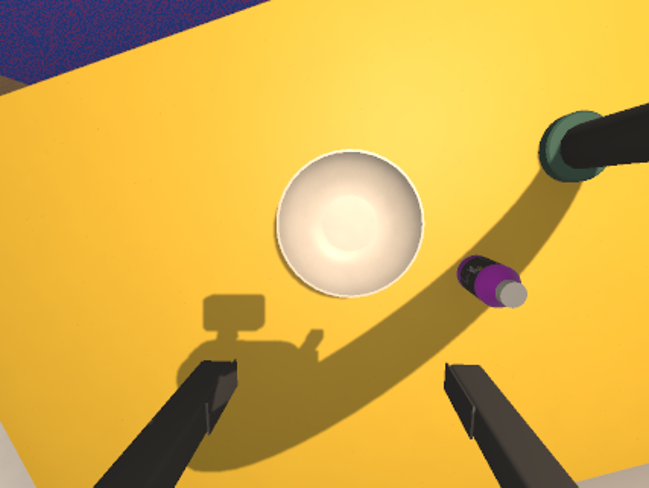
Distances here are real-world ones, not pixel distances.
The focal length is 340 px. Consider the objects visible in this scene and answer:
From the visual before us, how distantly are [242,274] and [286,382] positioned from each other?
17.9 cm

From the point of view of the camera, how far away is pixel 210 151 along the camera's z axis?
1.536 feet

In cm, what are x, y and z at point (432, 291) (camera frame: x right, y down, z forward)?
(15.8, 6.9, 47.7)

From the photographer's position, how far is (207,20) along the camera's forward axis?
0.802 m

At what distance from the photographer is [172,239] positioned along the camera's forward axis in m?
0.488

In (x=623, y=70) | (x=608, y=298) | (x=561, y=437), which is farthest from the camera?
(x=561, y=437)

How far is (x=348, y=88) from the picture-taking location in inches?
17.57

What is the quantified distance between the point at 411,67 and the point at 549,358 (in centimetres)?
46.1

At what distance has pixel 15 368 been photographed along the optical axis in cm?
53.0

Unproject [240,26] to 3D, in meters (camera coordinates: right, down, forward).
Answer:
(-0.105, -0.276, 0.444)

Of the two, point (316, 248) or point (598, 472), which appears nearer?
point (316, 248)

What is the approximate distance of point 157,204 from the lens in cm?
48.3

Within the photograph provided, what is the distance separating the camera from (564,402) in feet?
1.601

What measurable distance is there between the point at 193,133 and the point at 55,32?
1.645 ft

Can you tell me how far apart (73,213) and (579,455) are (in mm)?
844

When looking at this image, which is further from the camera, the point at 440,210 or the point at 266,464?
the point at 266,464

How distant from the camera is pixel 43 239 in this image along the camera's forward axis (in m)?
0.499
